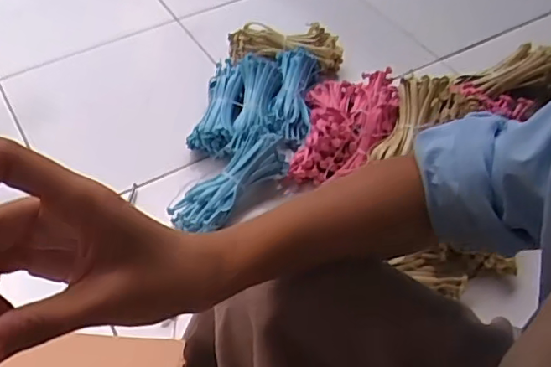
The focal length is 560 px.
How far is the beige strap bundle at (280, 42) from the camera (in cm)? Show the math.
Edge pixels: (228, 34), (343, 54)
Physical size ~ 23.0 cm
Size in the image = sqrt((343 - 228)**2 + (54 - 34)**2) = 117 px
Depth = focal length * physical size / size in the image = 560 * 23.0 / 117 = 110.1 cm
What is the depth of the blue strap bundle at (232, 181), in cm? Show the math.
Edge pixels: (175, 227), (284, 141)
Physical size ~ 21.9 cm
Size in the image = sqrt((284 - 175)**2 + (227 - 141)**2) = 139 px
Depth = focal length * physical size / size in the image = 560 * 21.9 / 139 = 88.2 cm
